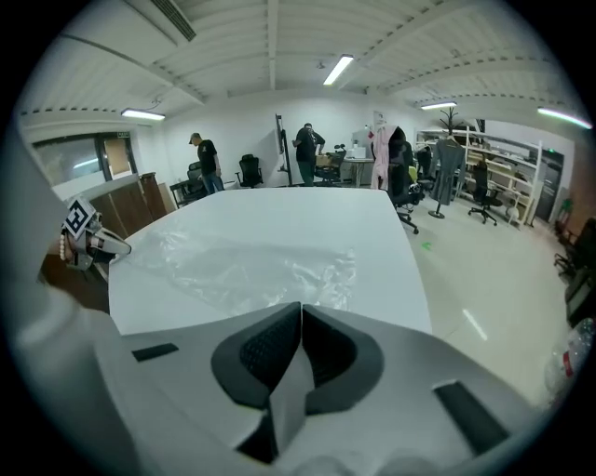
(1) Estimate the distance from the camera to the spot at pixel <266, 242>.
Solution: around 0.22 meters
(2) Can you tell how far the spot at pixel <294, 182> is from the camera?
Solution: around 3.74 meters
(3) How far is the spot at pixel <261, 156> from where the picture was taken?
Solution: around 3.28 meters
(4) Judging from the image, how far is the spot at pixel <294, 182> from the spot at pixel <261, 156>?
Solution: around 1.13 meters
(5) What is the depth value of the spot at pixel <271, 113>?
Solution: around 2.77 meters
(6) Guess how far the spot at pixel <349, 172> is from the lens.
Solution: around 3.73 meters
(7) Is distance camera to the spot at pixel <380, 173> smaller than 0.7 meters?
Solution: no
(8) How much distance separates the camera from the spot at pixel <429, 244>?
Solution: around 1.19 meters
